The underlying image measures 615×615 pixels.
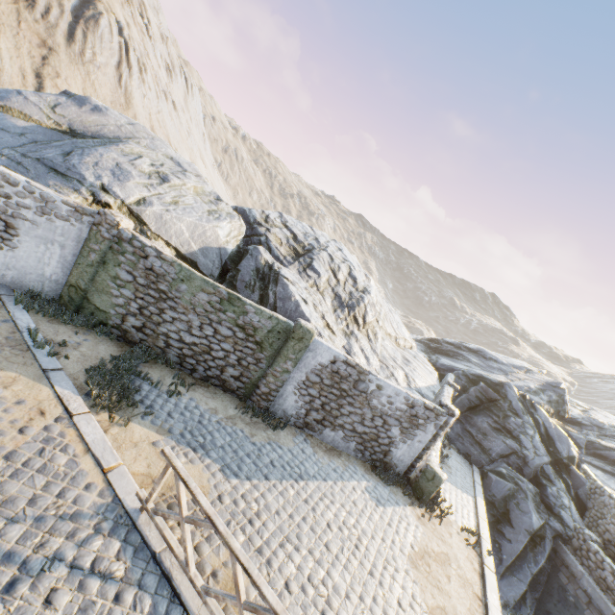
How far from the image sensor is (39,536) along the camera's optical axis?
4312 mm

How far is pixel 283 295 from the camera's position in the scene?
11898mm

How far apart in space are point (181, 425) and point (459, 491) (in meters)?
12.0

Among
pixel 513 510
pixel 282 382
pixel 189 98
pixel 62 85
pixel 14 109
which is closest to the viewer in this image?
pixel 282 382

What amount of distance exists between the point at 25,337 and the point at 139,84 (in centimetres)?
3637

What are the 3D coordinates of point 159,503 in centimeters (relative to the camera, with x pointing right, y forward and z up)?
(-270, 564, -358)

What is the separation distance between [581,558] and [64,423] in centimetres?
2020

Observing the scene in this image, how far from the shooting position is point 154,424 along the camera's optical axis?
23.5ft

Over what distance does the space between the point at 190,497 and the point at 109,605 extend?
2.02 meters

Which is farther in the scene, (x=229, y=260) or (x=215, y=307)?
(x=229, y=260)

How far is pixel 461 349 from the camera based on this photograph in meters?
28.4

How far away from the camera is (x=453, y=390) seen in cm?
1580

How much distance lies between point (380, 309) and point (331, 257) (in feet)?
17.6

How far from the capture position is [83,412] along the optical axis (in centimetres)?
634

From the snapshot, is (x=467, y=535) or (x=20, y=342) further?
(x=467, y=535)

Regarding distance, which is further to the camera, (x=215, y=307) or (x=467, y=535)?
(x=467, y=535)

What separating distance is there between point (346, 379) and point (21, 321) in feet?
29.3

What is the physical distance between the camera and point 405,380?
16.0 m

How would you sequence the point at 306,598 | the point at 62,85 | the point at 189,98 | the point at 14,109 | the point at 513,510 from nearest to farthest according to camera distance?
the point at 306,598 → the point at 14,109 → the point at 513,510 → the point at 62,85 → the point at 189,98

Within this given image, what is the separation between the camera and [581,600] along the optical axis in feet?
40.9

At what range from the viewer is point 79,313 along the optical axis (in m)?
8.88

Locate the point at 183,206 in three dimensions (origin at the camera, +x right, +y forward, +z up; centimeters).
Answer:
(-468, 1157, 381)

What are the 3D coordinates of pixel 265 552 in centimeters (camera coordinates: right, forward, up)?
(-81, 593, -472)
